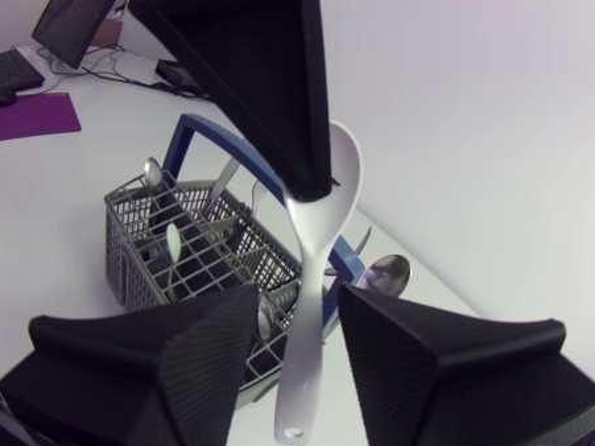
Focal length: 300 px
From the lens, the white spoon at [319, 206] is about 104 millimetres away.
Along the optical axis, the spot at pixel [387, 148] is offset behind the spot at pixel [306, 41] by 648 millimetres.
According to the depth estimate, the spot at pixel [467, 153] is 600 millimetres from the camera.
